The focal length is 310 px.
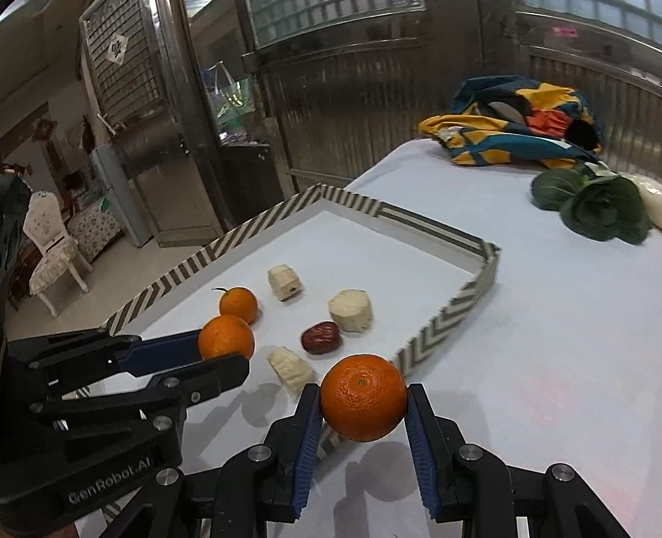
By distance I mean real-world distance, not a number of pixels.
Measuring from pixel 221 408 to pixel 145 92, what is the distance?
2055 mm

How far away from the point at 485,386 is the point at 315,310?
14.1 cm

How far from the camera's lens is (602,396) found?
5.26 inches

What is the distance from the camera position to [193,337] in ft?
0.54

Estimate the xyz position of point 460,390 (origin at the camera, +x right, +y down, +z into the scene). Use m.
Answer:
(0.080, 0.073, 0.169)

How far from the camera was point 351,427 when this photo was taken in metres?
0.10

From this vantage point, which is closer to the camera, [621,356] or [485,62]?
[621,356]

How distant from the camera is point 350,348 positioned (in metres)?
0.21

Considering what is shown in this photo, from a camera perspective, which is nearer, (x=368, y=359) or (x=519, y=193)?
(x=368, y=359)

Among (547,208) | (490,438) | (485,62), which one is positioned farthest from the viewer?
(485,62)

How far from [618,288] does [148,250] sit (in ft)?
9.41

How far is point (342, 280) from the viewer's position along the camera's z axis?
0.884 feet

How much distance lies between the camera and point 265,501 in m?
0.06

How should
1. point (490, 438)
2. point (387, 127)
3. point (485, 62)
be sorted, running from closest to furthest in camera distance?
1. point (490, 438)
2. point (485, 62)
3. point (387, 127)

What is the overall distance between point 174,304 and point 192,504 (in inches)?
10.43

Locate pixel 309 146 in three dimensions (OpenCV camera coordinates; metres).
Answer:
(-0.080, -0.429, 1.027)

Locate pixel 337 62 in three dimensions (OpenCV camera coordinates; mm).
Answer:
(5, -578, 728)

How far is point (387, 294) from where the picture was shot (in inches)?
9.65

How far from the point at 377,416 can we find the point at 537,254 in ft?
0.81

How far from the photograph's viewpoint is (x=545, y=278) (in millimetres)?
226

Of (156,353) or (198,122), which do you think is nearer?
(156,353)

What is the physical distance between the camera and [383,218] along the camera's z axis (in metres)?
0.30

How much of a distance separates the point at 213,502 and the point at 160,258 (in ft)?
8.22
